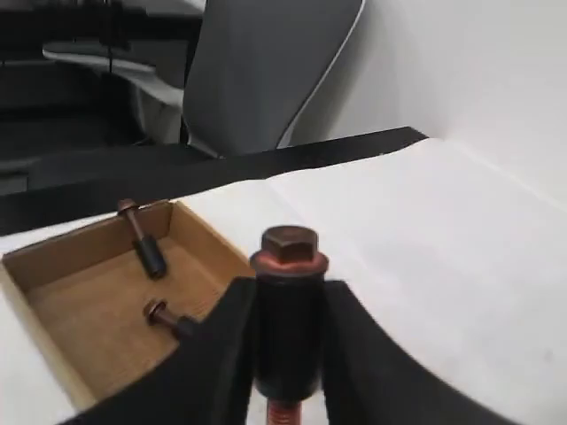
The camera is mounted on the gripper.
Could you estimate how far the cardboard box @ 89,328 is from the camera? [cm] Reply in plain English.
Estimated at 32.8 centimetres.
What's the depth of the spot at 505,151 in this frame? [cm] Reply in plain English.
Roughly 70.0 centimetres.
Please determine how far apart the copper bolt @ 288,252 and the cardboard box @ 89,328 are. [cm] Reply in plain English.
About 27.9 centimetres.
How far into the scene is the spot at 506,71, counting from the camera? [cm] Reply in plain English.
66.9 centimetres, roughly.
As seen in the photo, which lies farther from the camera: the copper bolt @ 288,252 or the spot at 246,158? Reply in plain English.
The farther one is the spot at 246,158.
